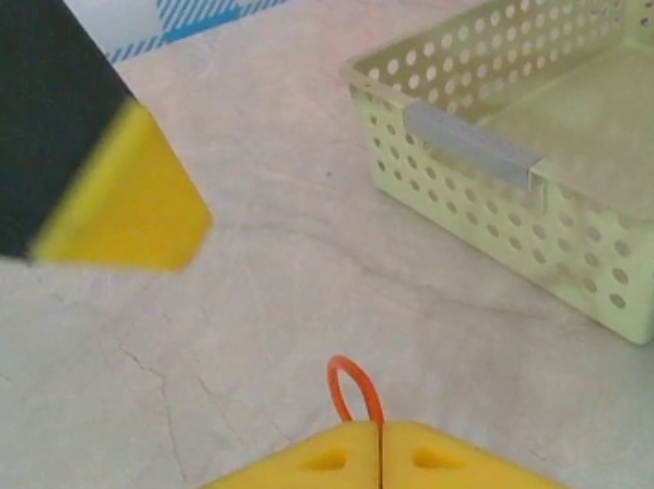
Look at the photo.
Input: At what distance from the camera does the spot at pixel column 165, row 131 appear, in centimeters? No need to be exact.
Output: About 54 cm
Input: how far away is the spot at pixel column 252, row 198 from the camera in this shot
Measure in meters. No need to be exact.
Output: About 0.46 m
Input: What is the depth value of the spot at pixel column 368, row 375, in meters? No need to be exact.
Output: About 0.33 m
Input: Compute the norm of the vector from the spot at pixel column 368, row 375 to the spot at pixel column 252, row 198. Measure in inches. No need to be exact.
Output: About 6 in
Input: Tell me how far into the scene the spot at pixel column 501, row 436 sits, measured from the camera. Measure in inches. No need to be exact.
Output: About 12 in
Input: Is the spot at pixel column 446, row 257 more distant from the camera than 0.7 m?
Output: Nope
